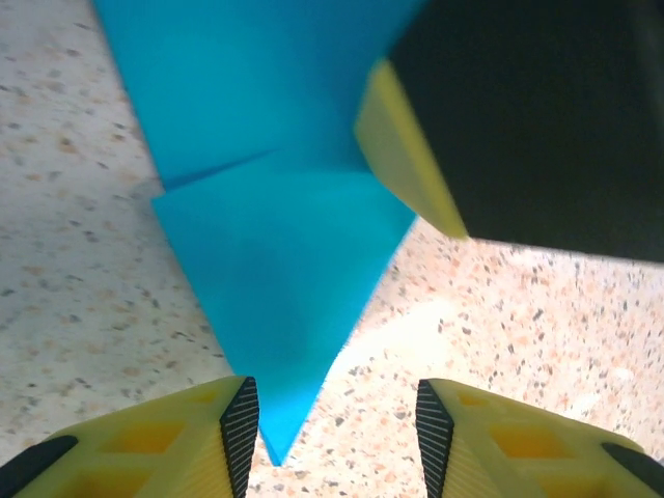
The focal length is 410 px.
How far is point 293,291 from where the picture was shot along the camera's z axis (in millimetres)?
126

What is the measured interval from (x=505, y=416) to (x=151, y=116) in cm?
11.3

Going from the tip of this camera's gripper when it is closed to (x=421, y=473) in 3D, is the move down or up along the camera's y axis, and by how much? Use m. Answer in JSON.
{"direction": "down", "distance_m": 0.049}

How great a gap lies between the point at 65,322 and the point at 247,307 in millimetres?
49

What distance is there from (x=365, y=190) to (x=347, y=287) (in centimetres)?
3.2

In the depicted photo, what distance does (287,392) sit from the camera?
0.128 metres

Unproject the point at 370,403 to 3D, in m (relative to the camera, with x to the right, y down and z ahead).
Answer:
(0.014, 0.054, 0.140)

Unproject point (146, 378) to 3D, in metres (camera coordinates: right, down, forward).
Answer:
(-0.054, 0.038, 0.117)

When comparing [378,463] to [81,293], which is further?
[378,463]

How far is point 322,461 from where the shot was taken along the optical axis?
0.135 meters

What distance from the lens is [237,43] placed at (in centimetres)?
11.8

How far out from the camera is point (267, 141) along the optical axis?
4.80 inches

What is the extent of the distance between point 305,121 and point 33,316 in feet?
0.307

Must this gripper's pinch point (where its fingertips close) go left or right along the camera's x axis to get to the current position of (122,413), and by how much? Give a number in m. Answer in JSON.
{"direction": "left", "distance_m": 0.038}

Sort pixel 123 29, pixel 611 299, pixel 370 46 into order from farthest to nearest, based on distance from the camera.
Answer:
pixel 611 299
pixel 370 46
pixel 123 29

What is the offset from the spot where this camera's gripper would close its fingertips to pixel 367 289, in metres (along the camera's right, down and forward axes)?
(0.010, -0.021, 0.039)

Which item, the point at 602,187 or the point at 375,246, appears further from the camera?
the point at 375,246

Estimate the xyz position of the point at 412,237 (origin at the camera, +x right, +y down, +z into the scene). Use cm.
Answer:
(2.8, -0.4, 14.1)

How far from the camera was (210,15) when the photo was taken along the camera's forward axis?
0.116m

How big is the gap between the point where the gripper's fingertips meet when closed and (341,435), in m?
0.053

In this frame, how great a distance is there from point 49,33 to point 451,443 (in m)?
0.135

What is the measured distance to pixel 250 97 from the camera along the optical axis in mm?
120

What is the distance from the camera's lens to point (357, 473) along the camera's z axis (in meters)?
0.140

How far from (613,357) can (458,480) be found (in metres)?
0.149

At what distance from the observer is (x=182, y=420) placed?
0.069 metres

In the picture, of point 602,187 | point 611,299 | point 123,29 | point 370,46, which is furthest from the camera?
point 611,299

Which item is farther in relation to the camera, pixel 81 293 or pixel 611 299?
pixel 611 299
